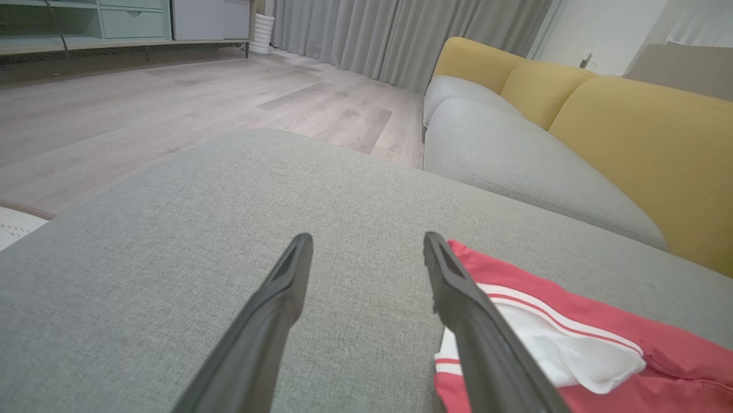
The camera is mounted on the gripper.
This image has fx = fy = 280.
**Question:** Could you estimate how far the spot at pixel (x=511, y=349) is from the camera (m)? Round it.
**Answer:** 0.06 m.

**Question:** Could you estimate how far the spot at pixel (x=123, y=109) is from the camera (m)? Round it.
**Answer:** 1.19 m.

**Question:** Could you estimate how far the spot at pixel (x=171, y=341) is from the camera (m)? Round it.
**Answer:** 0.17 m.

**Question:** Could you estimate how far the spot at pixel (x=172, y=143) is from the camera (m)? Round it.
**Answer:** 1.06 m.

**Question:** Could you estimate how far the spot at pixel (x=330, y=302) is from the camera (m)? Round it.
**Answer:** 0.21 m.

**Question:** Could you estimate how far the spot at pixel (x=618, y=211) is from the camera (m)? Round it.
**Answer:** 0.65 m.

